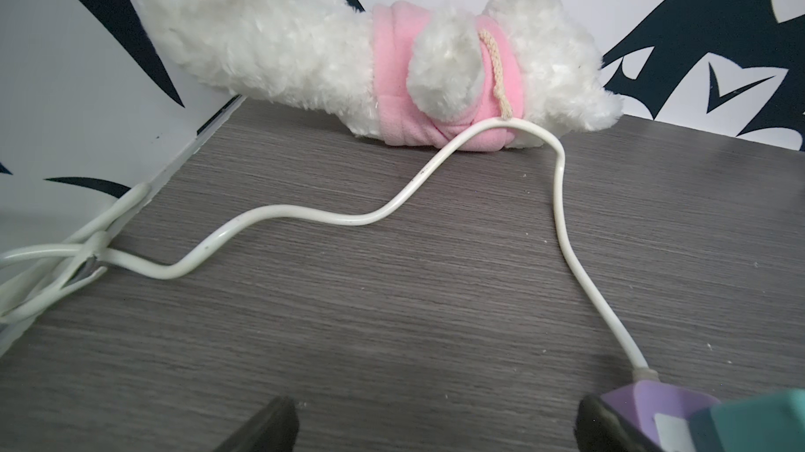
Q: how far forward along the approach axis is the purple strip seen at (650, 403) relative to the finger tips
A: The purple strip seen at (650, 403): 2.8 cm.
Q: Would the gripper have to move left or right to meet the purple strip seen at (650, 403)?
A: From what I can see, right.
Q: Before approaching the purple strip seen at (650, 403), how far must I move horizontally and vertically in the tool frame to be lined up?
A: You'd move 10.1 cm to the right and 3.4 cm down.
